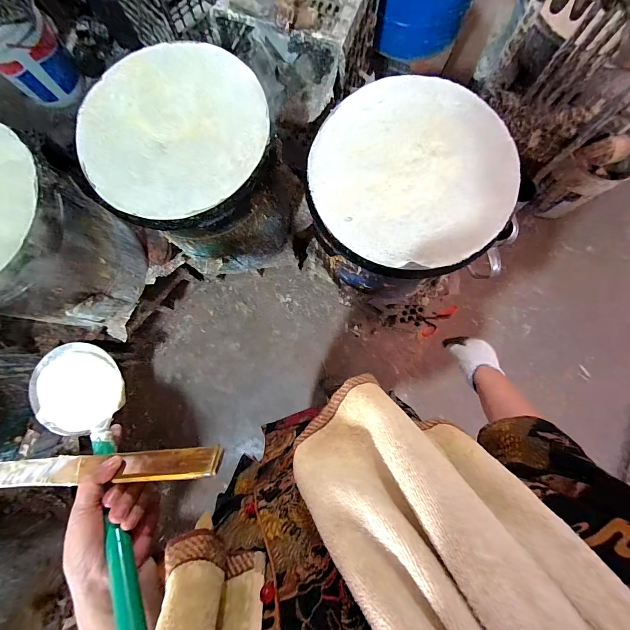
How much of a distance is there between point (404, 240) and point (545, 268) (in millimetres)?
1295

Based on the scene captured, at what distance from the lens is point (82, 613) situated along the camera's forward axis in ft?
0.903

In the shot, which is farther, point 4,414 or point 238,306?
point 238,306

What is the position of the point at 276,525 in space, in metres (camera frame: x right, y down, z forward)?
(-0.032, 0.174, 0.263)

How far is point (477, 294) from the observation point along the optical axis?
4.574 ft

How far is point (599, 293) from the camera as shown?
4.817 feet

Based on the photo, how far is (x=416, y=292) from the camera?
1035 millimetres

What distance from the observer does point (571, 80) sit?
0.807 metres

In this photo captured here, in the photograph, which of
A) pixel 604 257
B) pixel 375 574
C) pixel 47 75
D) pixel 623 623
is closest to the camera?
pixel 623 623

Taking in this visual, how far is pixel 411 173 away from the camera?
1.917 ft

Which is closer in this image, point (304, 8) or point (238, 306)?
point (304, 8)

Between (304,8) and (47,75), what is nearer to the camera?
(304,8)

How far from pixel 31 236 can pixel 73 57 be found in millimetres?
1323

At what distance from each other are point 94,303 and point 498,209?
0.958 metres

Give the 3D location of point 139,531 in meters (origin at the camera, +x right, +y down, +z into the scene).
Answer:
(-0.179, 0.221, 0.324)

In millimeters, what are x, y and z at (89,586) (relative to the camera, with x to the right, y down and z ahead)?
(-199, 240, 281)

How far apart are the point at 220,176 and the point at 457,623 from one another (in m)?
0.661

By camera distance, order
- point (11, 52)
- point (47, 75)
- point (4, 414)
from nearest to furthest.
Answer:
point (4, 414) → point (11, 52) → point (47, 75)

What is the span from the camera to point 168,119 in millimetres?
610

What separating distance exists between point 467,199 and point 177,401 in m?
1.305

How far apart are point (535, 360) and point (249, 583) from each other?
60.83 inches

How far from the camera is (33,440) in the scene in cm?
81.5

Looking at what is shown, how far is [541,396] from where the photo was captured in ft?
4.609
